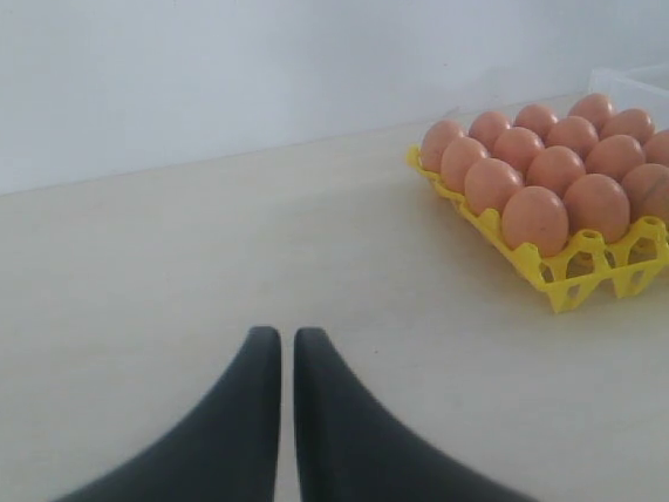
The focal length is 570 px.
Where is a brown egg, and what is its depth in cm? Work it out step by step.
Location: (534, 215)
Edges: (534, 187), (534, 244)
Apparent size = 244 - 187 = 57 px
Real size ~ 3.7 cm
Distance = focal length * real size / apparent size = 570 * 3.7 / 57 = 37.0 cm
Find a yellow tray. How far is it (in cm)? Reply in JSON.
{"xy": [568, 276], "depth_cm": 38.4}
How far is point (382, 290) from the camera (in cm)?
43.1
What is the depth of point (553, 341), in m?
0.367
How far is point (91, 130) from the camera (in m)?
0.651
